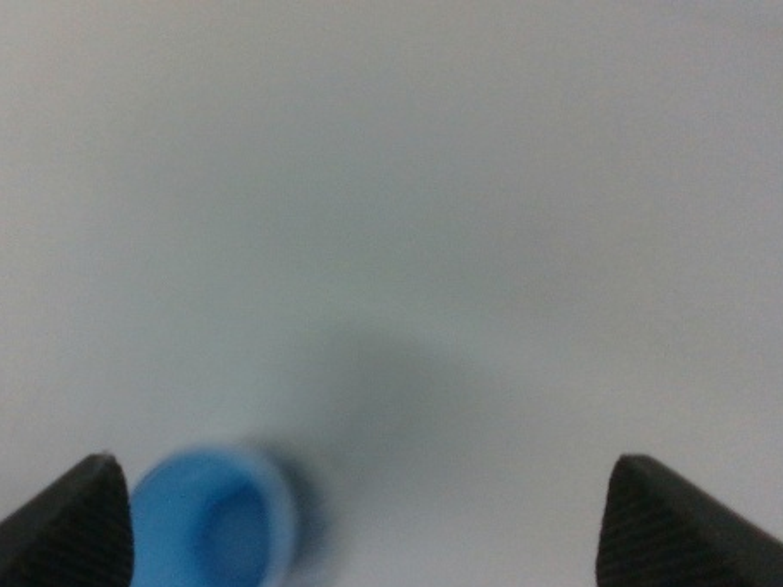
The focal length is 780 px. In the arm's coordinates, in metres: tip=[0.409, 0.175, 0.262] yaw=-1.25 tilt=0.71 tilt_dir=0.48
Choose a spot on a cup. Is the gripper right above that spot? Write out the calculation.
Cup: at (209, 529)
Going straight down, the gripper lands at: (412, 571)
Error right in the image ≈ -0.090 m
Error up in the image ≈ 0.017 m
Image right, in the arm's axes = (cos(yaw), sin(yaw)) = (cos(-1.25), sin(-1.25)) = (0.315, -0.949)
Image up, in the arm's axes = (-sin(yaw), cos(yaw)) = (0.949, 0.315)
Move = error right * image right + error up * image up = -0.090 * (0.315, -0.949) + 0.017 * (0.949, 0.315) = (-0.012, 0.091) m
New position = tip + move = (0.409, 0.175) + (-0.012, 0.091) = (0.397, 0.266) m
Length of the move = sqrt((-0.012)^2 + 0.091^2) = 0.092 m
Lined up (within 0.02 m)? 0.092 >= 0.02, so no
